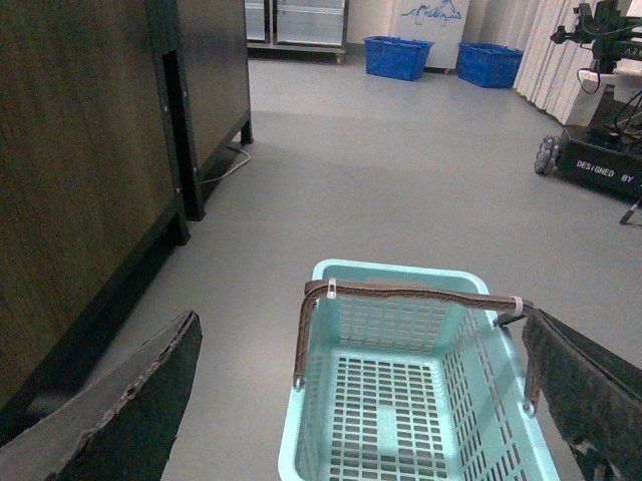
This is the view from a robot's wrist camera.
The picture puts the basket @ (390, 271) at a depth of 68 centimetres.
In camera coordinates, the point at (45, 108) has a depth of 56 centimetres.
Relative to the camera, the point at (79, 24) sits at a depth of 62 centimetres.
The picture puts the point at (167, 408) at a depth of 8 centimetres.
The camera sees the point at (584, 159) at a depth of 141 centimetres.
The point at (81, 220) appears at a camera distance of 65 centimetres.
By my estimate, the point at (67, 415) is 6 centimetres from the camera.
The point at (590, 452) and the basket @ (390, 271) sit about 60 centimetres from each other.
